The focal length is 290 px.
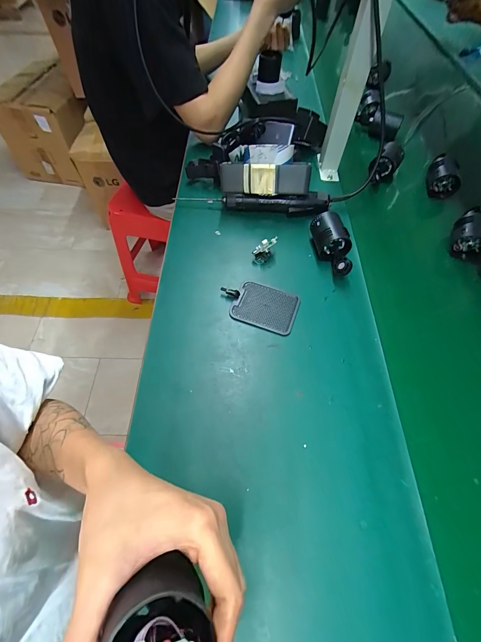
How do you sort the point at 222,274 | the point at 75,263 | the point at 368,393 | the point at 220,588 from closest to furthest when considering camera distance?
the point at 220,588 → the point at 368,393 → the point at 222,274 → the point at 75,263

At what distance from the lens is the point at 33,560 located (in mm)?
229

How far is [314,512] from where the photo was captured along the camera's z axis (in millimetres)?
326

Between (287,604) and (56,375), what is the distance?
0.343 metres

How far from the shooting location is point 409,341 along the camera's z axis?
0.653 m

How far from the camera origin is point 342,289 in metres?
0.483

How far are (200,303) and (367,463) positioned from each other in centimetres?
31.8

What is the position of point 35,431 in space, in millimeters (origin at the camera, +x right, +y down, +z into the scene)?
(-209, 112, 298)

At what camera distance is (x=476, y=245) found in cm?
53.8

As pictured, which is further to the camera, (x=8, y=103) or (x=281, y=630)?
(x=8, y=103)

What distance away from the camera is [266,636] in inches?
10.84

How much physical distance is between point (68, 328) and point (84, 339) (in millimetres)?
87

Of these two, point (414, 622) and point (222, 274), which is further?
point (222, 274)

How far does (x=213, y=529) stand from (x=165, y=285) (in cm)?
37.7

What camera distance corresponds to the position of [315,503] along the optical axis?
33.0cm

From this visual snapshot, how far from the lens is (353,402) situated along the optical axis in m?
0.392

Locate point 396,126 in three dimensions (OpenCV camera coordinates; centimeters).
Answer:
(39.8, -49.5, 74.7)

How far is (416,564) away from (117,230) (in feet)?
3.813

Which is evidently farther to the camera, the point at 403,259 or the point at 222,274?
the point at 403,259

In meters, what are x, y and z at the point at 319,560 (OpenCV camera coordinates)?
(0.082, 0.247, 0.304)

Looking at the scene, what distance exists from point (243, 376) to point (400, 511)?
0.235 metres

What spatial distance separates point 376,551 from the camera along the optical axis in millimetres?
309

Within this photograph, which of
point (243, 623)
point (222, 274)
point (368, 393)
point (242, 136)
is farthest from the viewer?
point (242, 136)
